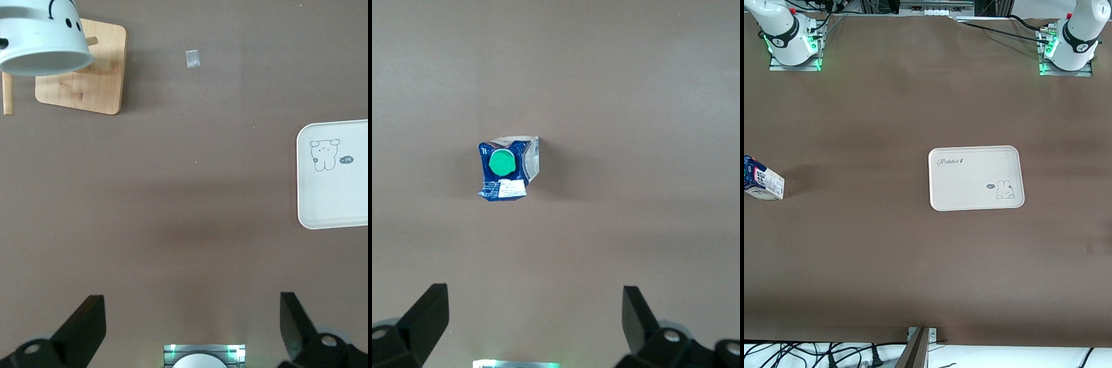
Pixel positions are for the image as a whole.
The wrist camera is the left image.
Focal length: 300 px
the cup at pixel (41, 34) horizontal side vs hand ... Left
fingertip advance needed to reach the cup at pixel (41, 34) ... 14 centimetres
